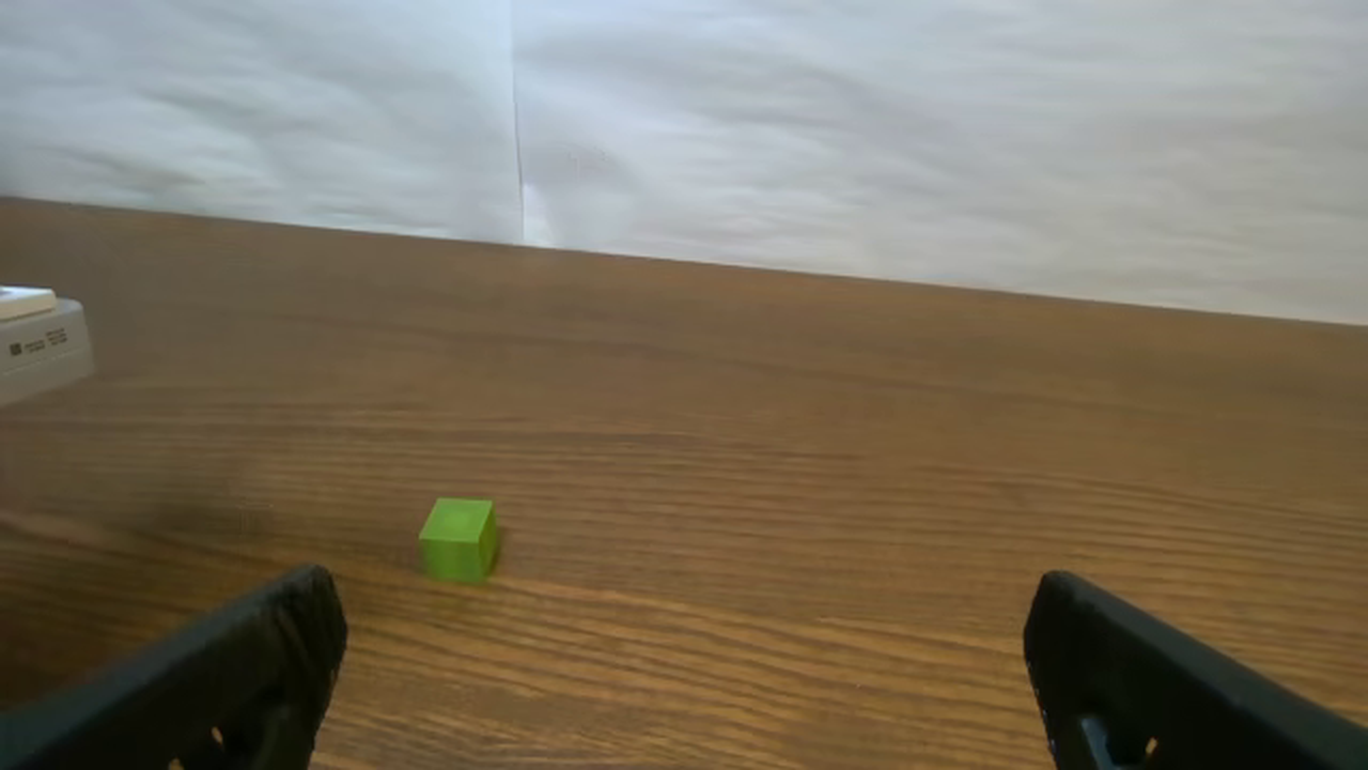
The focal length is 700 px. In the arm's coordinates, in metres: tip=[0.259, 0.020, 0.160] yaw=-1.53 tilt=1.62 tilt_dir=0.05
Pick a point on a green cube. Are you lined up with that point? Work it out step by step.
Green cube: at (460, 537)
Where the gripper would land if it went straight down: below the image
Error right in the image: about -0.103 m
Error up in the image: about 0.152 m
Image right, in the arm's axes = (cos(yaw), sin(yaw)) = (cos(-1.53), sin(-1.53)) = (0.041, -0.999)
Image up, in the arm's axes = (-sin(yaw), cos(yaw)) = (0.999, 0.041)
Move = error right * image right + error up * image up = -0.103 * (0.041, -0.999) + 0.152 * (0.999, 0.041) = (0.148, 0.109) m
Target = tip + move = (0.259, 0.020) + (0.148, 0.109) = (0.407, 0.129) m
Length of the move = sqrt(0.148^2 + 0.109^2) = 0.184 m
Lined up (within 0.02 m)? 0.184 >= 0.02, so no
